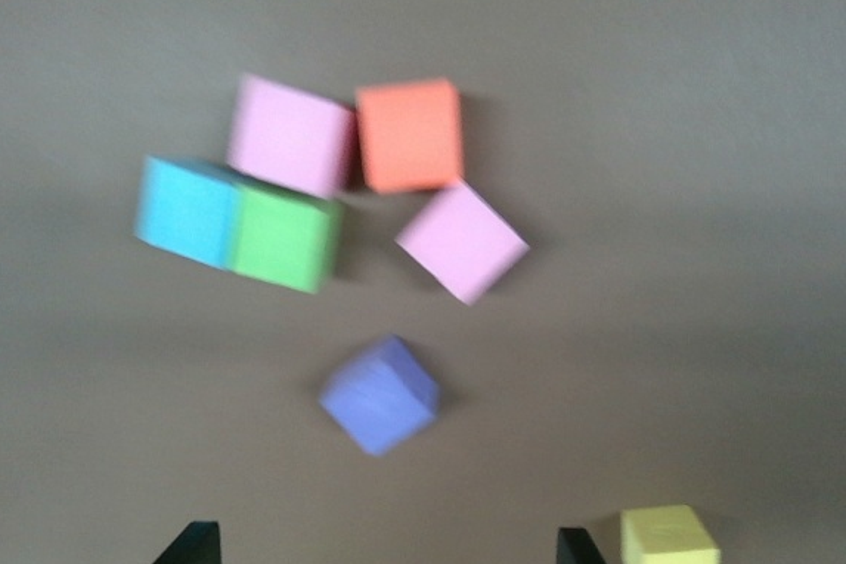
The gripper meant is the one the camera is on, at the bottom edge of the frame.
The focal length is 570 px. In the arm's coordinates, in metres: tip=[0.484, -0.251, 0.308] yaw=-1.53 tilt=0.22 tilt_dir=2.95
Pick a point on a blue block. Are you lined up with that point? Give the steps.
Blue block: pixel (380, 396)
Spot straight below the gripper: (432, 300)
Error right in the image ≈ -0.037 m
Error up in the image ≈ -0.061 m
Image right, in the arm's axes = (cos(yaw), sin(yaw)) = (cos(-1.53), sin(-1.53)) = (0.041, -0.999)
Image up, in the arm's axes = (-sin(yaw), cos(yaw)) = (0.999, 0.041)
Move = error right * image right + error up * image up = -0.037 * (0.041, -0.999) + (-0.061) * (0.999, 0.041) = (-0.062, 0.034) m
Goal = tip + move = (0.484, -0.251) + (-0.062, 0.034) = (0.422, -0.217) m
Distance to move = sqrt((-0.062)^2 + 0.034^2) = 0.071 m
Lined up (within 0.02 m)? 0.071 >= 0.02, so no
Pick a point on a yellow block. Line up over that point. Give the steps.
Yellow block: pixel (668, 551)
Spot straight below the gripper: (432, 300)
Error right in the image ≈ 0.192 m
Error up in the image ≈ -0.199 m
Image right, in the arm's axes = (cos(yaw), sin(yaw)) = (cos(-1.53), sin(-1.53)) = (0.041, -0.999)
Image up, in the arm's axes = (-sin(yaw), cos(yaw)) = (0.999, 0.041)
Move = error right * image right + error up * image up = 0.192 * (0.041, -0.999) + (-0.199) * (0.999, 0.041) = (-0.191, -0.200) m
Goal = tip + move = (0.484, -0.251) + (-0.191, -0.200) = (0.293, -0.451) m
Distance to move = sqrt((-0.191)^2 + (-0.200)^2) = 0.277 m
Lined up before moving (within 0.02 m)? 0.277 >= 0.02, so no
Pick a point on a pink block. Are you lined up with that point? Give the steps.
Pink block: pixel (458, 236)
Spot straight below the gripper: (432, 300)
Error right in the image ≈ 0.021 m
Error up in the image ≈ 0.058 m
Image right, in the arm's axes = (cos(yaw), sin(yaw)) = (cos(-1.53), sin(-1.53)) = (0.041, -0.999)
Image up, in the arm's axes = (-sin(yaw), cos(yaw)) = (0.999, 0.041)
Move = error right * image right + error up * image up = 0.021 * (0.041, -0.999) + 0.058 * (0.999, 0.041) = (0.059, -0.019) m
Goal = tip + move = (0.484, -0.251) + (0.059, -0.019) = (0.543, -0.270) m
Distance to move = sqrt(0.059^2 + (-0.019)^2) = 0.062 m
Lined up (within 0.02 m)? 0.062 >= 0.02, so no
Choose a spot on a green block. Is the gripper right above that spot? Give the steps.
Green block: pixel (288, 229)
Spot straight below the gripper: (432, 300)
Error right in the image ≈ -0.095 m
Error up in the image ≈ 0.065 m
Image right, in the arm's axes = (cos(yaw), sin(yaw)) = (cos(-1.53), sin(-1.53)) = (0.041, -0.999)
Image up, in the arm's axes = (-sin(yaw), cos(yaw)) = (0.999, 0.041)
Move = error right * image right + error up * image up = -0.095 * (0.041, -0.999) + 0.065 * (0.999, 0.041) = (0.061, 0.098) m
Goal = tip + move = (0.484, -0.251) + (0.061, 0.098) = (0.545, -0.153) m
Distance to move = sqrt(0.061^2 + 0.098^2) = 0.115 m
Lined up (within 0.02 m)? 0.115 >= 0.02, so no
